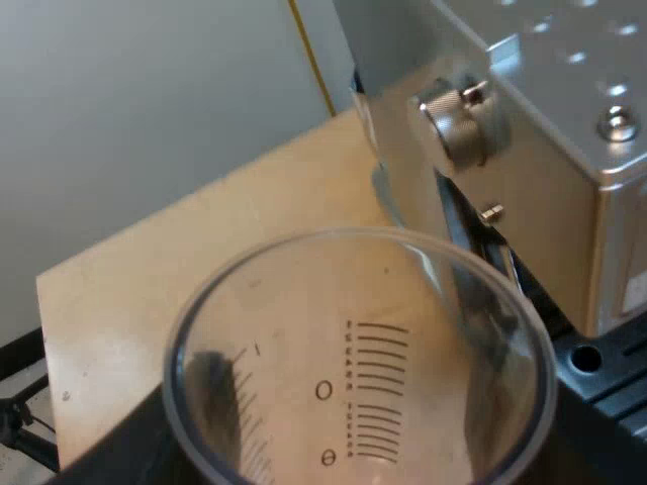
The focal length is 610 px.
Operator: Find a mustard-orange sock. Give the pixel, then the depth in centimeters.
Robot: not in the image
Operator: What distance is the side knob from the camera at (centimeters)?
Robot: 23.8 centimeters
